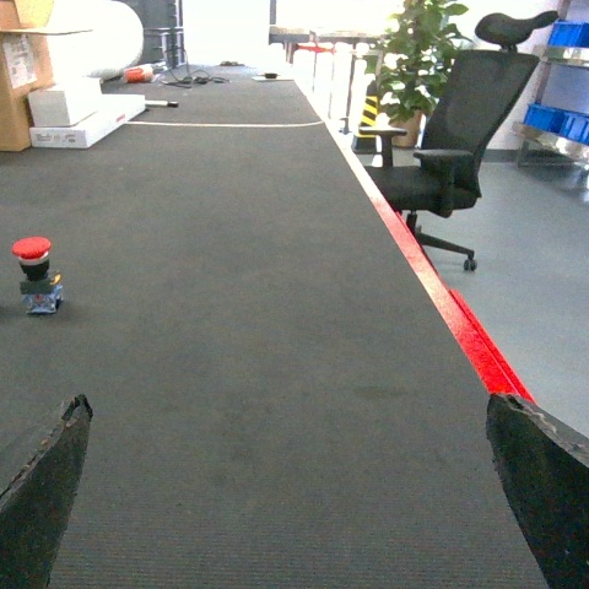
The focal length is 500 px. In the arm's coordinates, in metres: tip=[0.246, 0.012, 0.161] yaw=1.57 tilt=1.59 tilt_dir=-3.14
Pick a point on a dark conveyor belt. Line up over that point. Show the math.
Dark conveyor belt: pixel (284, 392)
Going straight down, the gripper lands: below the image
Error right in the image ≈ 0.026 m
Error up in the image ≈ 0.266 m
Image right, in the arm's axes = (cos(yaw), sin(yaw)) = (cos(1.57), sin(1.57)) = (0.001, 1.000)
Image up, in the arm's axes = (-sin(yaw), cos(yaw)) = (-1.000, 0.001)
Move = error right * image right + error up * image up = 0.026 * (0.001, 1.000) + 0.266 * (-1.000, 0.001) = (-0.266, 0.026) m
Target = tip + move = (0.246, 0.012) + (-0.266, 0.026) = (-0.020, 0.038) m
Distance to move = sqrt((-0.266)^2 + 0.026^2) = 0.267 m
Already lined up (within 0.02 m)? 0.267 >= 0.02, so no
